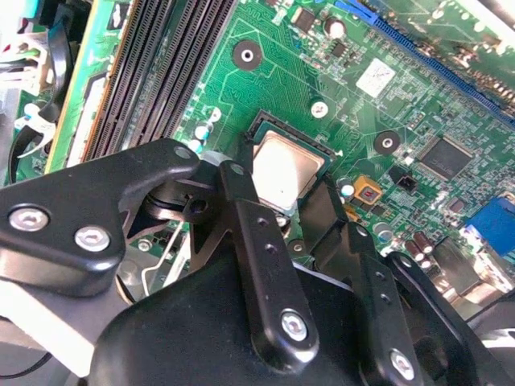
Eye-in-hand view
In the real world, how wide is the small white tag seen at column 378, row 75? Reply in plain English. Looks like 1.1cm.
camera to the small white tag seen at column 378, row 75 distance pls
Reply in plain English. I'd say 13.4cm.
